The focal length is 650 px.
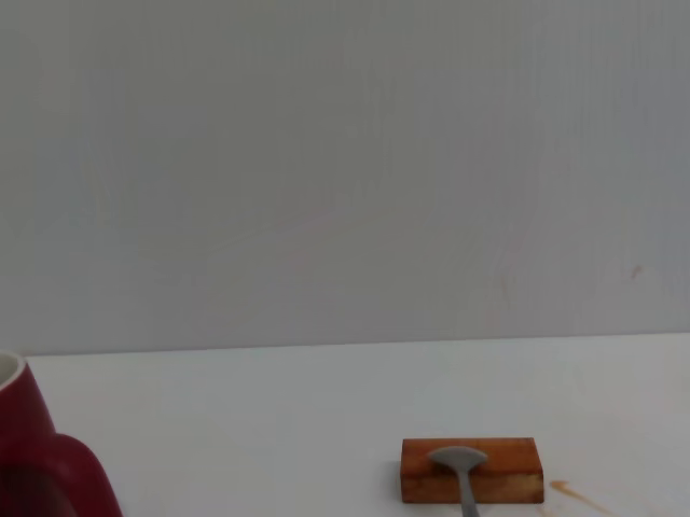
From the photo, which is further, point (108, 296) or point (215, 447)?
point (108, 296)

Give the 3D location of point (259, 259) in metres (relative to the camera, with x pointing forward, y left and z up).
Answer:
(0.470, 0.067, 0.001)

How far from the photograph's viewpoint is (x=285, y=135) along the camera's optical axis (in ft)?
1.444

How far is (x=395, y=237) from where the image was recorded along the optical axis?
0.456m

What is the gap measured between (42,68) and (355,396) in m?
0.300

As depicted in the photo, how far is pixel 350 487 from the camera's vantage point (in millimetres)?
305

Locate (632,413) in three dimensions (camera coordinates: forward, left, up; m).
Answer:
(0.354, -0.150, -0.082)

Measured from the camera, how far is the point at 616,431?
33.8cm

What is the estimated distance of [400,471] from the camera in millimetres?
292

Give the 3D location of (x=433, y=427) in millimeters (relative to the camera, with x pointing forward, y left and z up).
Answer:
(354, -44, -91)

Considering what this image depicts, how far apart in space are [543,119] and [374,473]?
0.249 meters

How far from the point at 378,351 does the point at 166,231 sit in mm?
175

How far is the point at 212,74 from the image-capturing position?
16.98 inches

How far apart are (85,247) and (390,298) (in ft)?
0.741

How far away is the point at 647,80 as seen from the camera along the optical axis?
411mm

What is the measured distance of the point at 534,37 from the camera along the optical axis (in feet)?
1.338

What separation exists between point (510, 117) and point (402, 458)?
0.775 feet

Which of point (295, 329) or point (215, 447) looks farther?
point (295, 329)

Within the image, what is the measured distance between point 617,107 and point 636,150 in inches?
1.23

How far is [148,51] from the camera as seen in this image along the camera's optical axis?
43.0cm
